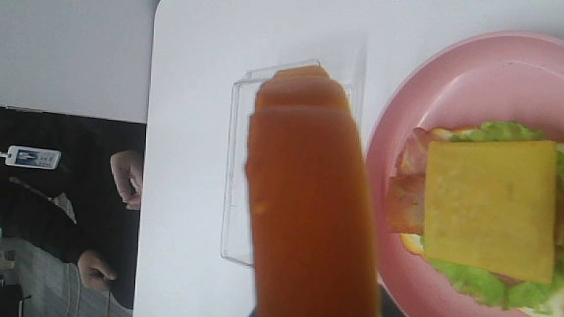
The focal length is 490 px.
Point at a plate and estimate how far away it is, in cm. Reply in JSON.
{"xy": [531, 79], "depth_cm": 31.2}
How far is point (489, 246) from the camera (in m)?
0.300
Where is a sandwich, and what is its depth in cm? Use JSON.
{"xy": [500, 204], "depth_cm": 29.6}
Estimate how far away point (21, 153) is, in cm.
110.5
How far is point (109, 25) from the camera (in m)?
0.728
